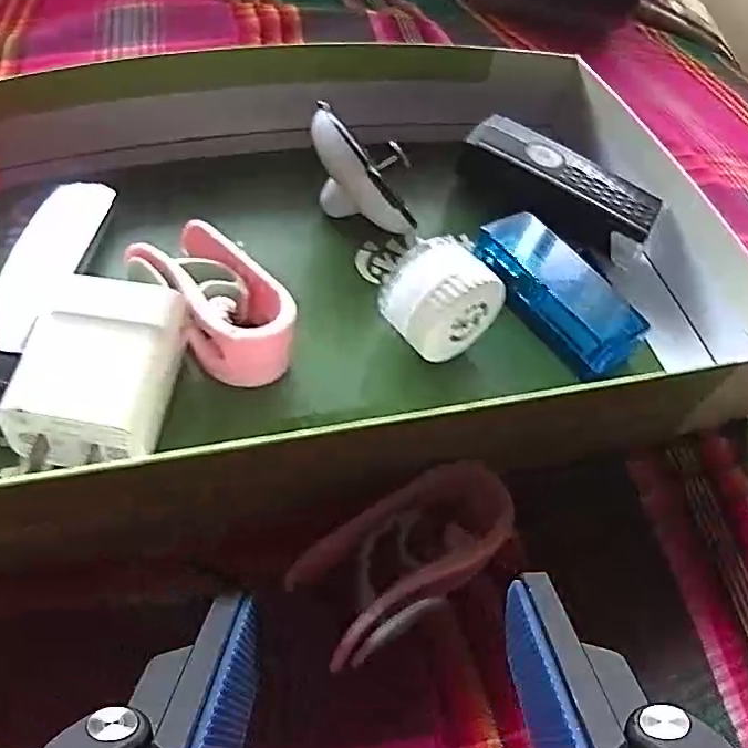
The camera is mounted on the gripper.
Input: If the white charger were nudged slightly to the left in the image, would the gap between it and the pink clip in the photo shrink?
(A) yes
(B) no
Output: (B) no
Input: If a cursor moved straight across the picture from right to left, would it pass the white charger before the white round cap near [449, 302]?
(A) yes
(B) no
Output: (B) no
